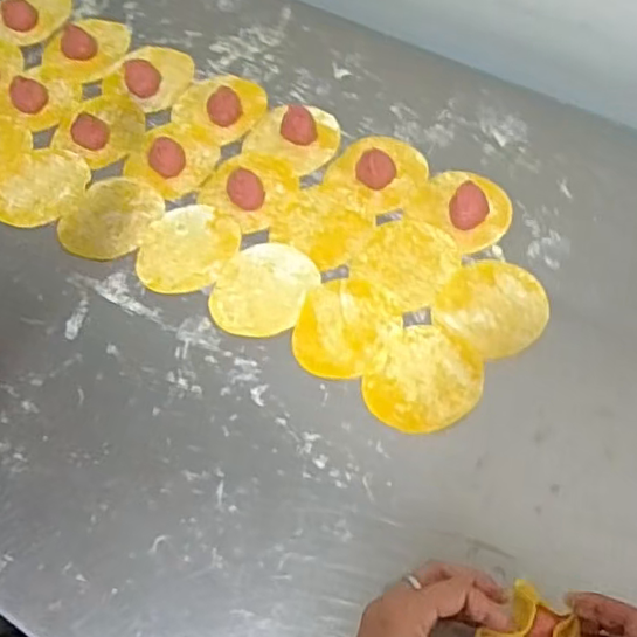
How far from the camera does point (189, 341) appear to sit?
595 millimetres

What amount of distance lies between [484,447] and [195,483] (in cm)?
21.0

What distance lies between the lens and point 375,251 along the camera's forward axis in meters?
0.616

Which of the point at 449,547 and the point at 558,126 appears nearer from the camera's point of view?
the point at 449,547

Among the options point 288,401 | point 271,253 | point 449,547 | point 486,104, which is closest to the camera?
point 449,547

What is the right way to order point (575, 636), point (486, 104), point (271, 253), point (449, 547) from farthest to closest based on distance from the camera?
point (486, 104), point (271, 253), point (449, 547), point (575, 636)

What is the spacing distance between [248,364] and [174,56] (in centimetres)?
34.7

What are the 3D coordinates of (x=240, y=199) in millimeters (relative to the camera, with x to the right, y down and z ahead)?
(-68, -104, 646)

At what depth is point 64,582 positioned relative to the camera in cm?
51.7

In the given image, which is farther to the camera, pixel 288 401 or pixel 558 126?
pixel 558 126

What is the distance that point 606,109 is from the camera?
0.668 meters

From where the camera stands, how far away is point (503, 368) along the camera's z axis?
0.561m

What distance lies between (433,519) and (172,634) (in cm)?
18.9

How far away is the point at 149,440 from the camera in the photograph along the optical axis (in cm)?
56.0

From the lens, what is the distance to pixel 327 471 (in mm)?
538

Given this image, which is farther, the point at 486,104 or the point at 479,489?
the point at 486,104

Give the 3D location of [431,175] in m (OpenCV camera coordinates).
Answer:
(0.100, -0.125, 0.646)

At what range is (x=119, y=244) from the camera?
640 mm

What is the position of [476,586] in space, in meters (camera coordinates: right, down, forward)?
(0.094, 0.160, 0.444)

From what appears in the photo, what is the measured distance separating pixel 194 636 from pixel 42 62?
22.24 inches

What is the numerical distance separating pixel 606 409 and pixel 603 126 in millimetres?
278

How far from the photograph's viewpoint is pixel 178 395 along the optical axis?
0.575 metres

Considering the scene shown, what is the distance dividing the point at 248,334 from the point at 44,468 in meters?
0.179
